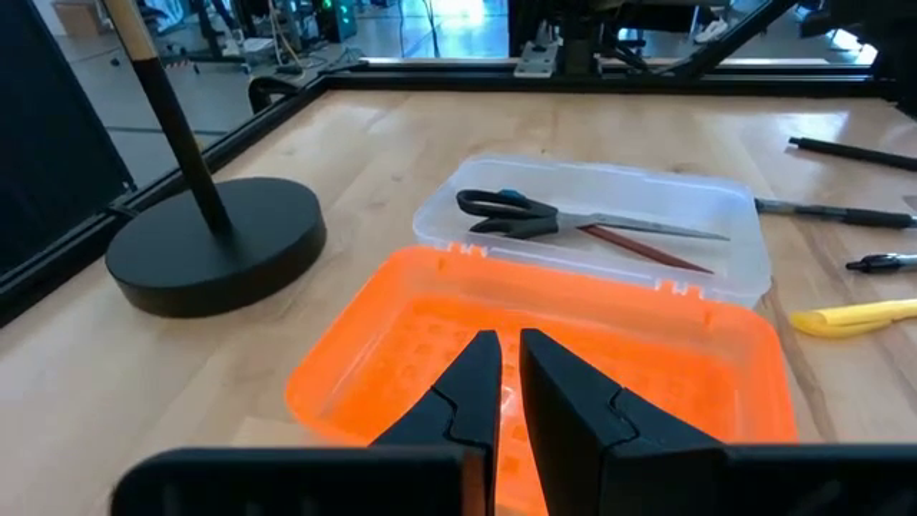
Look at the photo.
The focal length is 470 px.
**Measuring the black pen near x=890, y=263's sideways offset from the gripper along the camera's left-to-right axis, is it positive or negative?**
positive

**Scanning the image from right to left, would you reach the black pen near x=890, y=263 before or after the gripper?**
before

